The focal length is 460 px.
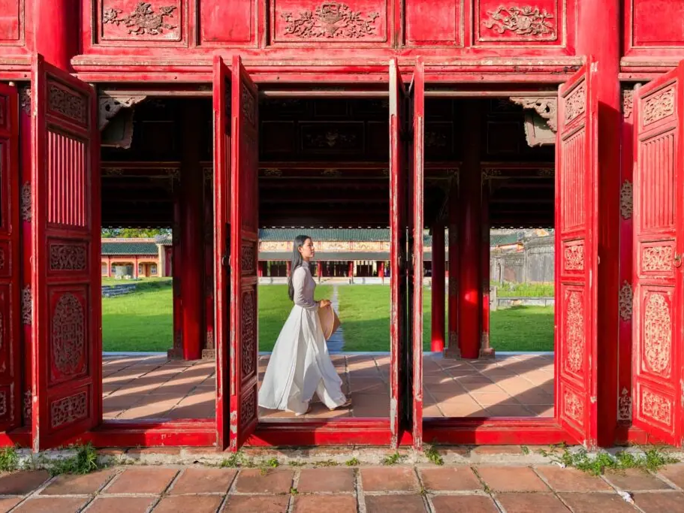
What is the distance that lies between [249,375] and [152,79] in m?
2.42

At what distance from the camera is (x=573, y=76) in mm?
3386

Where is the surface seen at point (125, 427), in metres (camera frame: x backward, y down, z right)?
(-3.57, 1.34, -1.70)

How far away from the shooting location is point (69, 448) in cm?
343

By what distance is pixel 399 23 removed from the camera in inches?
142

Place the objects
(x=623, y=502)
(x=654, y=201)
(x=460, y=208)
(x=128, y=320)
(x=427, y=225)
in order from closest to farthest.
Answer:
1. (x=623, y=502)
2. (x=654, y=201)
3. (x=460, y=208)
4. (x=427, y=225)
5. (x=128, y=320)

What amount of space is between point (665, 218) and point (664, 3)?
5.64 ft

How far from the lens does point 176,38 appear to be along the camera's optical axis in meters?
3.62

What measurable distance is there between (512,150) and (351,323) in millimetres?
6920

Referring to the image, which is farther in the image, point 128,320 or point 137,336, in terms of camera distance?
point 128,320

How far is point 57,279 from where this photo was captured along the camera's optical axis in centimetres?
328

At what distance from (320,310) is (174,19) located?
2840 millimetres

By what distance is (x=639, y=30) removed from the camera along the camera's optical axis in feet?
11.6

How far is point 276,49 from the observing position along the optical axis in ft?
11.9

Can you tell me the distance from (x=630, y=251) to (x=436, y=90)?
1960 millimetres

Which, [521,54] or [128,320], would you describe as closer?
[521,54]

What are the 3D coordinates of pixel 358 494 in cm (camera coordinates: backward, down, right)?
(-297, 155, 11)

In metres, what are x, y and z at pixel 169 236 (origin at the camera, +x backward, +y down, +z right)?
(-42.09, -1.86, -15.91)

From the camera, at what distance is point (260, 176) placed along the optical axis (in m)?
7.30

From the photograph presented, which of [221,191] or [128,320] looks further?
[128,320]

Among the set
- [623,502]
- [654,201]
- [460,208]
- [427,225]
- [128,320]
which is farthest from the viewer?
[128,320]

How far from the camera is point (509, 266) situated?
31.4 meters

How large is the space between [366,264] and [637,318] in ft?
109
